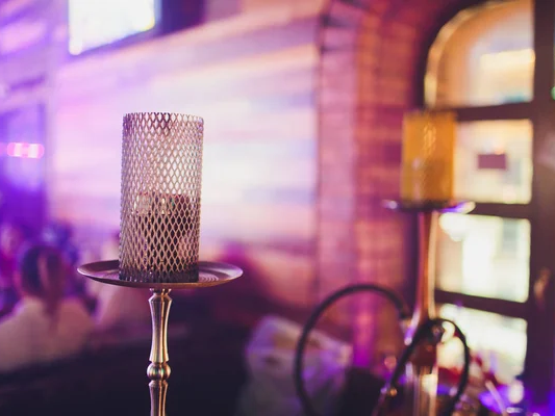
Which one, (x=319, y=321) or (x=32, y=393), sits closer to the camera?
(x=32, y=393)

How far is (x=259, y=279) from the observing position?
280 centimetres

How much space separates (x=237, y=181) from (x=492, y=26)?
4.52 feet

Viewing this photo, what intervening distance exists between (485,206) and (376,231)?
1.44 feet

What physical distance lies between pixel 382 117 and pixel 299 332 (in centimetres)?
100

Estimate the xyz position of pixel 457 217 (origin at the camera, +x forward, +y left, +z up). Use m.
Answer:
(2.39, -0.75, -0.04)

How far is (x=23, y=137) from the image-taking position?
17.3 ft

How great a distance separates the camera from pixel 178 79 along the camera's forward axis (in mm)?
3227

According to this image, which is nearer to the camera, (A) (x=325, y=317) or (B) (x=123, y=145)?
(B) (x=123, y=145)

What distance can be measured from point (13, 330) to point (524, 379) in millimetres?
1905

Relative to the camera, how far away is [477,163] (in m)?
2.28

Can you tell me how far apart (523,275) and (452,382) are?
53 centimetres

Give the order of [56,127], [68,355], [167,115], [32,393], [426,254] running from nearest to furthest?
[167,115], [426,254], [32,393], [68,355], [56,127]

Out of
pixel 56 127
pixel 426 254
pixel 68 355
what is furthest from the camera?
pixel 56 127

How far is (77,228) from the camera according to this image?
4326 millimetres

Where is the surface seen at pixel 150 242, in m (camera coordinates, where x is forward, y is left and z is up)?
(0.95, 0.21, -0.06)

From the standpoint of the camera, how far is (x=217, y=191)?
3.04 m

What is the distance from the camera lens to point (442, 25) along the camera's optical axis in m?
2.33

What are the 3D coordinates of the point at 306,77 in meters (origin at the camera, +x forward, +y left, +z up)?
(2.52, -0.13, 0.58)

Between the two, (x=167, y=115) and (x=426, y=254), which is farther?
(x=426, y=254)

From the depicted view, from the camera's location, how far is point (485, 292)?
7.47ft

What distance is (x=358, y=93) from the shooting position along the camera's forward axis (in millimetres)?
2305

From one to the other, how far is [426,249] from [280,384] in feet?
3.85
